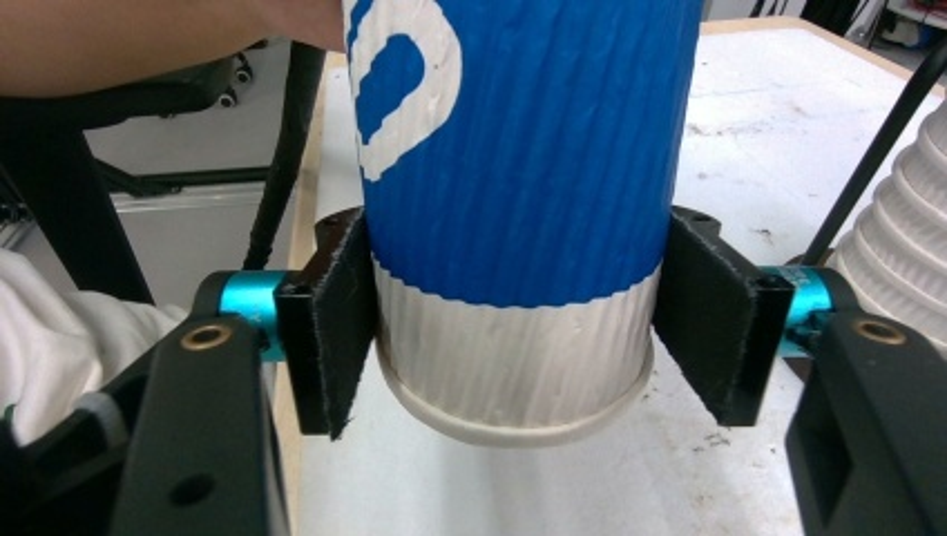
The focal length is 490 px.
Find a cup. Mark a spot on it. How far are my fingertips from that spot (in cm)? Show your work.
Where the fingertips would meet: at (511, 295), depth ~ 11.2 cm
Cup: at (525, 168), depth ~ 7.2 cm
Ahead = object depth - fingertip depth = 7.2 - 11.2 = -4.0 cm
Right of the fingertips ~ -0.1 cm
Down from the fingertips ~ -2.1 cm
Distance = sqrt(ahead**2 + right**2 + down**2) = sqrt((-4.0)**2 + (-0.1)**2 + (-2.1)**2) = 4.5 cm
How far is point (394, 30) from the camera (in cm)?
6.9
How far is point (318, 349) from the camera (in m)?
0.075
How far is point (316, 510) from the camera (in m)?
0.176
